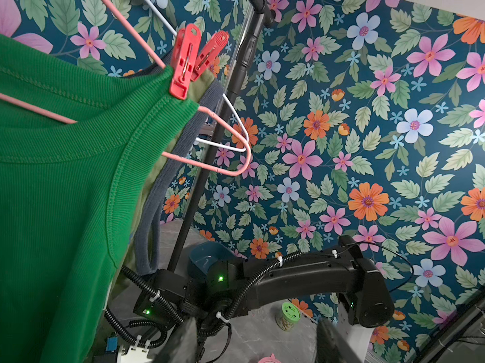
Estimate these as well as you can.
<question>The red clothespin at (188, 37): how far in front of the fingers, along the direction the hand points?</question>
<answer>151 mm or so.</answer>
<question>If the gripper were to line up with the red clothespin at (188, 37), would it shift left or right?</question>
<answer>I'd say left.</answer>
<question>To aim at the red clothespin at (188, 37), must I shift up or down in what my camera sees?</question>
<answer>It's up.</answer>
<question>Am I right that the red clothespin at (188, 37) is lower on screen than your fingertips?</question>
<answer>No.</answer>
